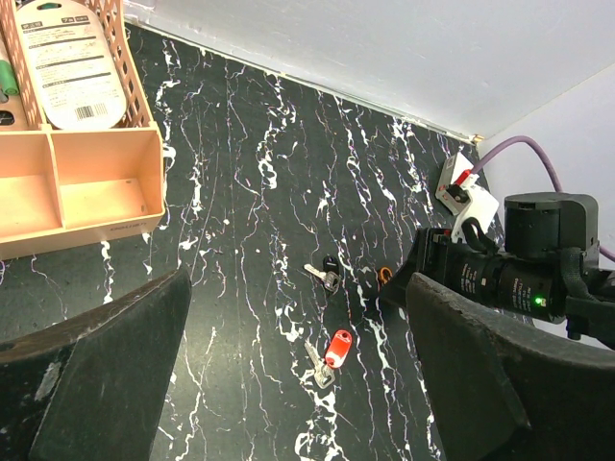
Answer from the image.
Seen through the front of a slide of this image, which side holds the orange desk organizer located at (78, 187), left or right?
left
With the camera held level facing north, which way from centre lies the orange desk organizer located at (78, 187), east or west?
west
